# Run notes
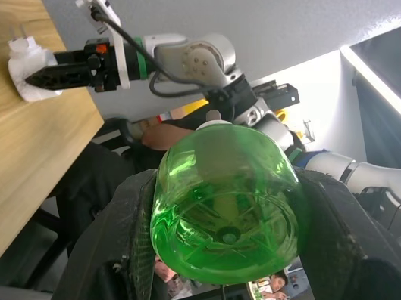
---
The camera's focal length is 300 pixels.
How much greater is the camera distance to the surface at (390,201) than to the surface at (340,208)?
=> 23.3 centimeters
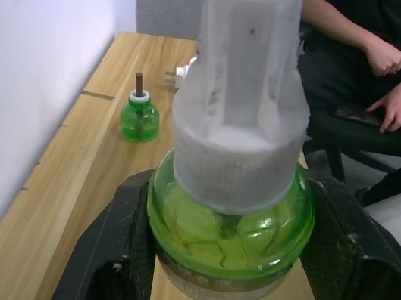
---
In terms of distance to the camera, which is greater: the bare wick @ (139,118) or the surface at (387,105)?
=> the surface at (387,105)
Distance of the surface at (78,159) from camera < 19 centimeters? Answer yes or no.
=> no
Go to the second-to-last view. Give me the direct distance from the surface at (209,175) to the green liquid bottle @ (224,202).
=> 0.8 centimeters
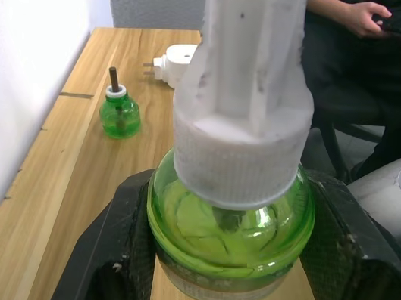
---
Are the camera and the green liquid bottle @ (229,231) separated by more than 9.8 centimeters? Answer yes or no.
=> no
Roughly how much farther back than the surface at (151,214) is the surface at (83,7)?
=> 40.2 centimeters
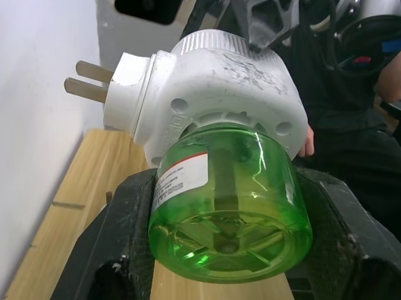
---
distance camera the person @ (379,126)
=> 91.7 centimeters
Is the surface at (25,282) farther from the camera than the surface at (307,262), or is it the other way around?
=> the surface at (25,282)
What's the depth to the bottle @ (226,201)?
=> 6.6 centimeters
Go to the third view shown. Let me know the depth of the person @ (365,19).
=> 75.4 centimeters
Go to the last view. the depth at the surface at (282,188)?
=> 7.1 centimeters
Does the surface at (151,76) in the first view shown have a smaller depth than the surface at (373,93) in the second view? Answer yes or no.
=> yes
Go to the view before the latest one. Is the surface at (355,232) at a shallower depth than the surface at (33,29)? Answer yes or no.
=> yes
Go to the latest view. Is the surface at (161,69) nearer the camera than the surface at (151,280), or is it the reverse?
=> the surface at (151,280)
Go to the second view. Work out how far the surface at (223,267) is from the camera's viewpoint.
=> 6.3 centimeters
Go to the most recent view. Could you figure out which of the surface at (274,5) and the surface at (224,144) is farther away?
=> the surface at (274,5)
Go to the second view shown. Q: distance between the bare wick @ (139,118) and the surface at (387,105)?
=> 78.3 centimeters
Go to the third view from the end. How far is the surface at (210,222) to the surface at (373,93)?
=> 97.5 centimeters
